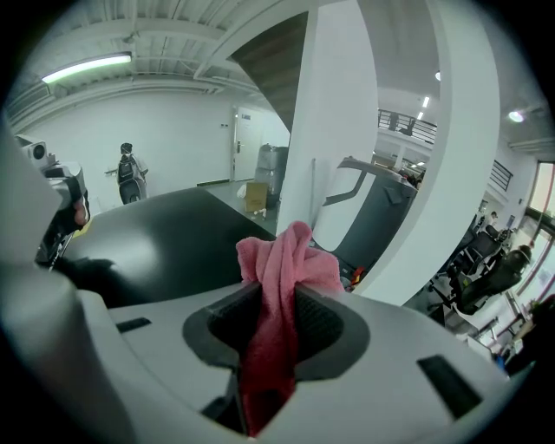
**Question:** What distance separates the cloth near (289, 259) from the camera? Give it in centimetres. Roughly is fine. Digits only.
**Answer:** 10

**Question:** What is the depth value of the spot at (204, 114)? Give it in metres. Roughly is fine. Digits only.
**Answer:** 2.31

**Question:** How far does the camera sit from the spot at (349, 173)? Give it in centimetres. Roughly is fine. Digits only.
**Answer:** 97

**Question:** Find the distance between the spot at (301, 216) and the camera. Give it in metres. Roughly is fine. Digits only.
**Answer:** 1.38

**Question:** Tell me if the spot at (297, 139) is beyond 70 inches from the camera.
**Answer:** Nope.

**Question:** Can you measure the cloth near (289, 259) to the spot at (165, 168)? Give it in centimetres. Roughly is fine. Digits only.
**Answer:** 350

